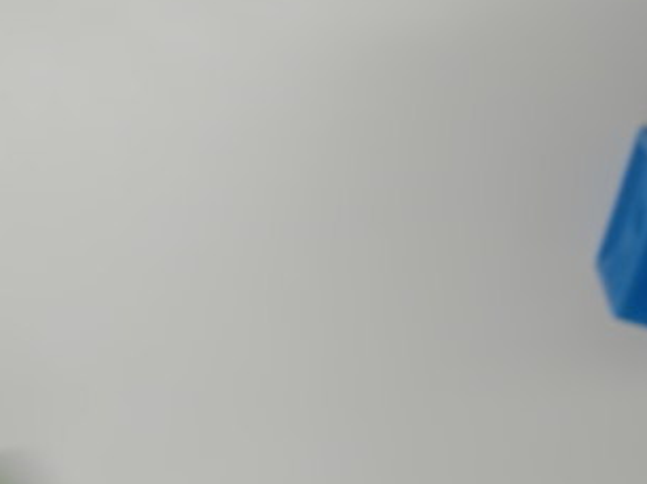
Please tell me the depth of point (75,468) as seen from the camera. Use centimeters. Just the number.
45.4
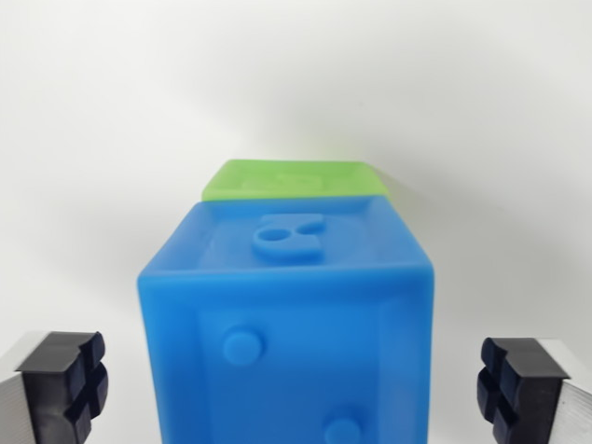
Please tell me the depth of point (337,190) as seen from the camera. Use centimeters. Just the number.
15.0
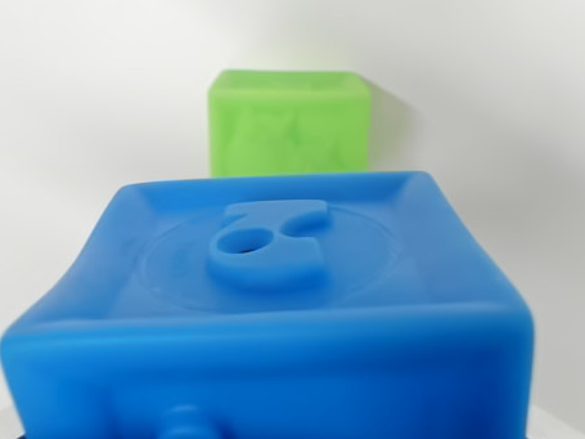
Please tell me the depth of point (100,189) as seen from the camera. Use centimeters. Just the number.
29.0
